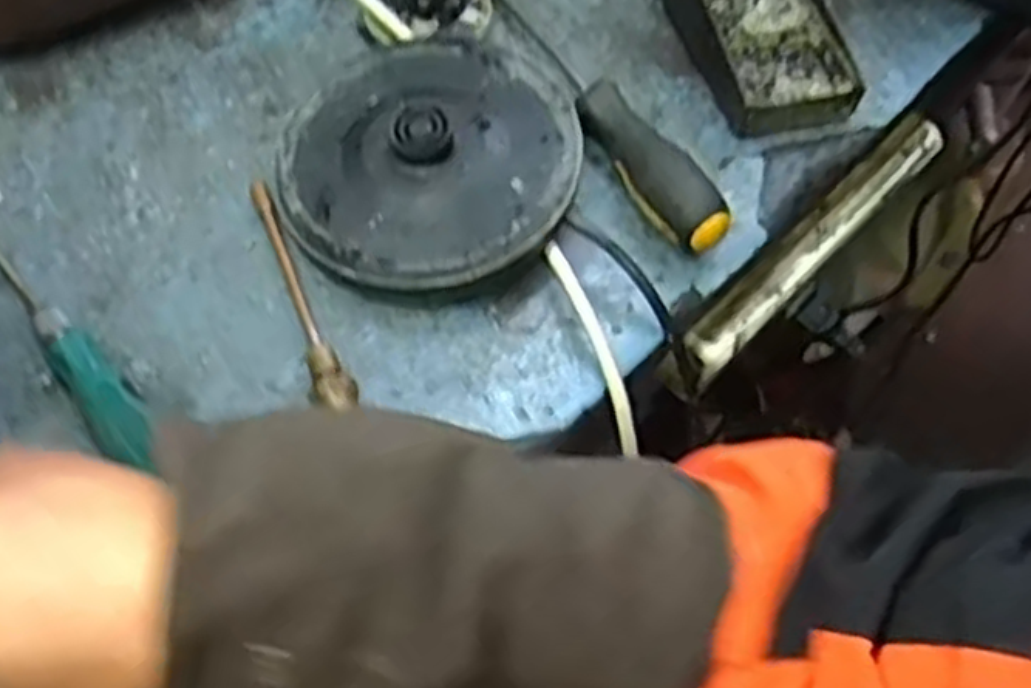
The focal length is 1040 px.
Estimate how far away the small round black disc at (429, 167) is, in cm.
51.1
